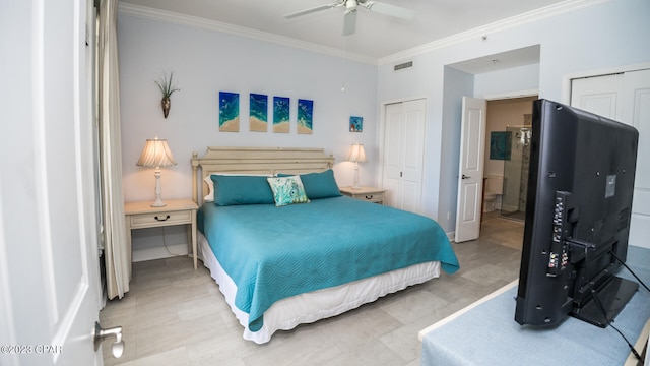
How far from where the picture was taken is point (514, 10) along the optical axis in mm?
3365

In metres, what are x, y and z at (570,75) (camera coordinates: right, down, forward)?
(2.44, -1.06, 3.20)

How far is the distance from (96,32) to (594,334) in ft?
10.9

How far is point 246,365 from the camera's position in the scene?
1984 millimetres

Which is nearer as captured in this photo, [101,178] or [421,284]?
[101,178]

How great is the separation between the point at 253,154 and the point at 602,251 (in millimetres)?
3647

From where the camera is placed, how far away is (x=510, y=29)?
363 centimetres

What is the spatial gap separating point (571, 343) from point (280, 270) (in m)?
1.58

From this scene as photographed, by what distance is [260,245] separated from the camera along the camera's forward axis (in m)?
2.25

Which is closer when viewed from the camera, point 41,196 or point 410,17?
point 41,196

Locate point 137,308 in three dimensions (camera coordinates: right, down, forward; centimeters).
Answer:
(-153, 102, 262)

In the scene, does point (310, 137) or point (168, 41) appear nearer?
point (168, 41)

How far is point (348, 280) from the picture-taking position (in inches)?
96.3

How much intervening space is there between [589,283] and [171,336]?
242 centimetres

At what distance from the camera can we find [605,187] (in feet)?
3.54

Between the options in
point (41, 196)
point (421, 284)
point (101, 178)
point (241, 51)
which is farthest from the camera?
point (241, 51)

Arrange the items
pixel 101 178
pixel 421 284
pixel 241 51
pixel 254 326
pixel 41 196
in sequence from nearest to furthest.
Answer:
1. pixel 41 196
2. pixel 254 326
3. pixel 101 178
4. pixel 421 284
5. pixel 241 51

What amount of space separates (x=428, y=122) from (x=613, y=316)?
381 centimetres

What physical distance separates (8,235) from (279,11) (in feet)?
11.9

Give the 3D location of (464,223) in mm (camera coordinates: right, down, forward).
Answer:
(2032, 584, 4680)

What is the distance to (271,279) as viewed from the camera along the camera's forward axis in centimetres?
210

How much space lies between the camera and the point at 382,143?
5.35 m

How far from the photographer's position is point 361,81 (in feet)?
16.9
